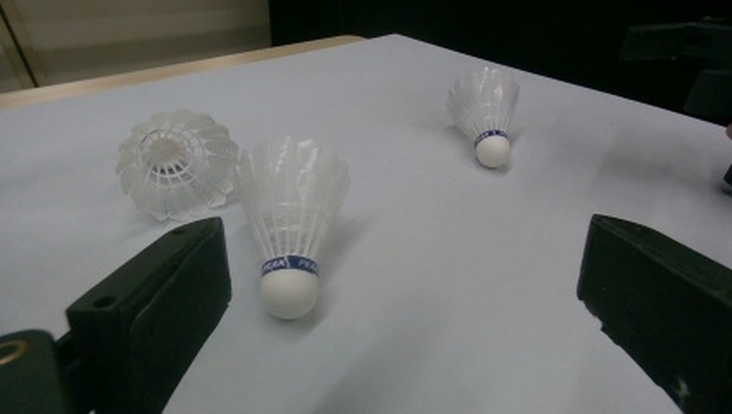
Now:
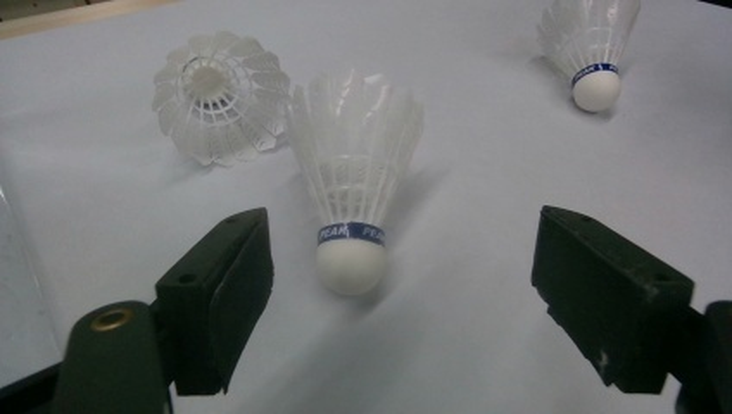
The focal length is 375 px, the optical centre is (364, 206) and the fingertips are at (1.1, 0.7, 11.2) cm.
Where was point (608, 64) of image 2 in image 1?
[499, 131]
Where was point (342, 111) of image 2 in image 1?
[281, 168]
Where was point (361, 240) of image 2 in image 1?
[297, 269]
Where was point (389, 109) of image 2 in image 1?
[318, 166]
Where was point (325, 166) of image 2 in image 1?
[267, 213]
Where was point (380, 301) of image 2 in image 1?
[315, 325]
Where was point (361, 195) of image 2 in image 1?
[297, 234]
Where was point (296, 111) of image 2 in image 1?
[242, 170]
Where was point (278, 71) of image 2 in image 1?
[228, 140]
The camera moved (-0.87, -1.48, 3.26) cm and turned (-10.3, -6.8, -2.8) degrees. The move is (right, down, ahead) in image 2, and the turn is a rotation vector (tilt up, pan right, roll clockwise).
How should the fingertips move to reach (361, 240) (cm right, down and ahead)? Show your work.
Match in image 1: (297, 269)
Lens distortion: small
Without the rotation = (297, 269) rotated by (10.3, 6.8, 2.8) degrees = (342, 198)
Parallax in y = 198 - 240 = -42 px
Pixels from centre = 198 - 206 = -8 px
Depth = (focal length × move down - pixels from centre × move ahead) / parallax = (375 × (-1.48) - (-8) × 3.26) / (-42) = (-555 - (-26.08)) / (-42) = -528.92 / (-42) = 12.6 cm
Right of the camera = (x - centre x) × depth / focal length = (361 - 364) × 12.6 / 375 = -0.1 cm
Down from the camera = (y - centre y) × depth / focal length = (240 - 206) × 12.6 / 375 = 1.1 cm
Offset = (right, down, depth) - fingertips = (-0.1, 1.1, 12.6) - (1.1, 0.7, 11.2) = (-1.2, 0.4, 1.4) cm
Between the fingers? maybe
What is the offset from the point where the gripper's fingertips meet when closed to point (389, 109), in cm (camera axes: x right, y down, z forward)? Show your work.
Match in image 1: (318, 166)
Lens distortion: small
Without the rotation = (318, 166) rotated by (10.3, 6.8, 2.8) degrees = (366, 95)
Parallax in x = 366 - 389 = -23 px
Pixels from centre = 366 - 364 = 2 px
Depth = (focal length × move right - pixels from centre × move ahead) / parallax = (375 × (-0.87) - 2 × 3.26) / (-23) = (-326.25 - 6.52) / (-23) = -332.77 / (-23) = 14.5 cm
Right of the camera = (x - centre x) × depth / focal length = (389 - 364) × 14.5 / 375 = 1.0 cm
Down from the camera = (y - centre y) × depth / focal length = (109 - 206) × 14.5 / 375 = -3.8 cm
Offset = (right, down, depth) - fingertips = (1.0, -3.8, 14.5) - (1.1, 0.7, 11.2) = (-0.1, -4.5, 3.3) cm
Between the fingers? no
